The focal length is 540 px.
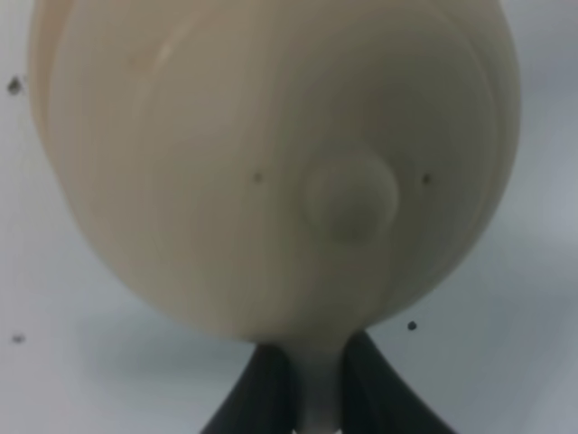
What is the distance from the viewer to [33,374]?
0.157 m

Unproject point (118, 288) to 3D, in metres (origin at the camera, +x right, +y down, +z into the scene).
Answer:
(-0.048, 0.019, 0.155)

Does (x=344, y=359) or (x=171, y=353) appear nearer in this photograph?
(x=344, y=359)

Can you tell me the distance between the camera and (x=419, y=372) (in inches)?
7.79

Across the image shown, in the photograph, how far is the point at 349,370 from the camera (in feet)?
0.325

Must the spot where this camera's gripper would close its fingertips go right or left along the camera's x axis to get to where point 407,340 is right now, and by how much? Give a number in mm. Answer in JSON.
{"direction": "right", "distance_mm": 38}

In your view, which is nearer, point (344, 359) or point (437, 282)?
point (344, 359)

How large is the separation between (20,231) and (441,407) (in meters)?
0.158

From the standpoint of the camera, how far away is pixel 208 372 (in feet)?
0.568

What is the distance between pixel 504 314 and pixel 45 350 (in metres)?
0.153

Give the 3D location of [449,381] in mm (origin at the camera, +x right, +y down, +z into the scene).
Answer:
(60, 59, 203)

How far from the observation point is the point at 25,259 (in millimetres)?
145

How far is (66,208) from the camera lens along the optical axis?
0.471 feet

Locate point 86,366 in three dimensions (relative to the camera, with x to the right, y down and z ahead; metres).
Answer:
(-0.059, 0.043, 0.161)

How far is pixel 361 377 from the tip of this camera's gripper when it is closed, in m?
0.027

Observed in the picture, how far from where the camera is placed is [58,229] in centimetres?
14.4

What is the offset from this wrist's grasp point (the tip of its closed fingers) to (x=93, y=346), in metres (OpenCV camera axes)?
(-0.061, 0.006, 0.039)

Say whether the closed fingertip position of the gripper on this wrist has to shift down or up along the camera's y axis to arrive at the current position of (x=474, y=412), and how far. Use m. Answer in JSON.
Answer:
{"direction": "down", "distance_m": 0.044}

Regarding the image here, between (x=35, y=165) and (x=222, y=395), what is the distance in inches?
3.60

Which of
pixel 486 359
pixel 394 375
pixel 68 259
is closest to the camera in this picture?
pixel 394 375

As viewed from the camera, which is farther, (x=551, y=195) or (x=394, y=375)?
(x=551, y=195)

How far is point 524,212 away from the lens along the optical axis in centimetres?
18.4

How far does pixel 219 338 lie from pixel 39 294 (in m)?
0.052

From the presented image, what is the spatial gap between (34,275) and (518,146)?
147 mm

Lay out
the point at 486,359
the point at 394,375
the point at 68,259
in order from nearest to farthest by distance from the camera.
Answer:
the point at 394,375 < the point at 68,259 < the point at 486,359

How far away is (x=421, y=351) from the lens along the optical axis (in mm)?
195

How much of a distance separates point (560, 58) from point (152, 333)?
0.148 metres
